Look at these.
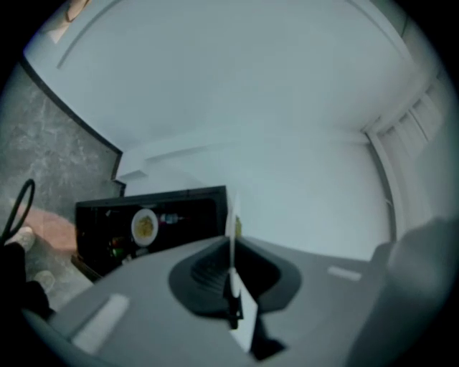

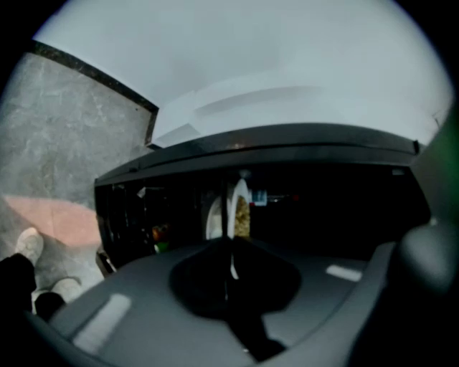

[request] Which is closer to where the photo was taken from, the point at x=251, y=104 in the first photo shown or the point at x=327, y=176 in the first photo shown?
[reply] point at x=251, y=104 in the first photo shown
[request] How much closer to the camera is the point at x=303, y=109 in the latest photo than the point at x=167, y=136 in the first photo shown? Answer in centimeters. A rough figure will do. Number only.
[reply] 31
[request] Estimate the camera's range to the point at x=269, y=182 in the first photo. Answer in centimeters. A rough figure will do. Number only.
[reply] 65
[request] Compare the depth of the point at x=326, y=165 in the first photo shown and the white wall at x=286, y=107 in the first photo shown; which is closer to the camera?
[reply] white wall at x=286, y=107 in the first photo shown
